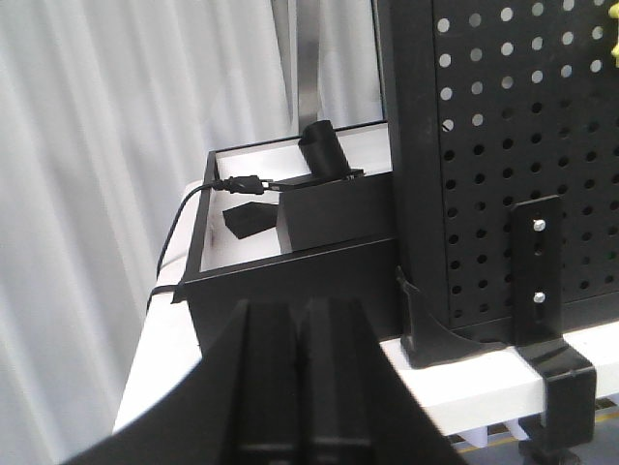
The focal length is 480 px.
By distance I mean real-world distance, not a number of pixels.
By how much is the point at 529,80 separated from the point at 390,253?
12.2 centimetres

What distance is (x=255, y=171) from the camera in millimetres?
662

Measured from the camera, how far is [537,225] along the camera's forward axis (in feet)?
0.864

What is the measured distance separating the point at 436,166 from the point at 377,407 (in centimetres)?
19.6

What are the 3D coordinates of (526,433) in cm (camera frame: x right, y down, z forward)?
(13.7, 13.3, 28.6)

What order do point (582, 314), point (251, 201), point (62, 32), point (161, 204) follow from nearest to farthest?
1. point (582, 314)
2. point (251, 201)
3. point (62, 32)
4. point (161, 204)

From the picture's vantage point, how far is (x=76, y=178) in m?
0.955

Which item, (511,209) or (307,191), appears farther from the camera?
(307,191)

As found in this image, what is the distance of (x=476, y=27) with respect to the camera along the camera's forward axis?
0.232m

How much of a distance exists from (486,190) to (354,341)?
0.642 feet

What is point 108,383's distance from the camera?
1.045 meters

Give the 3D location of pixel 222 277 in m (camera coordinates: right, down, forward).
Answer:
(-0.045, 0.040, 0.289)

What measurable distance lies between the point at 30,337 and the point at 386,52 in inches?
41.41

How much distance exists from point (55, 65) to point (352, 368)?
0.968 meters

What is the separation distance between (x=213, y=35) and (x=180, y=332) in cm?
68.2

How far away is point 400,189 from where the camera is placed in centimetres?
25.7

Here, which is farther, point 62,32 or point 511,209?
point 62,32

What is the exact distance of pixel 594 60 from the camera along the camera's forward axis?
9.57 inches

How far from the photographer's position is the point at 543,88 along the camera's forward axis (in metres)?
0.245

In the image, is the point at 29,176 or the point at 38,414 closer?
the point at 29,176

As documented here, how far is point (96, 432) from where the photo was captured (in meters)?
1.144

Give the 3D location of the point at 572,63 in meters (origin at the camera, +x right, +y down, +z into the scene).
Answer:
(0.139, -0.075, 0.243)

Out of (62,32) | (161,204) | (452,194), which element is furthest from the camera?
(161,204)
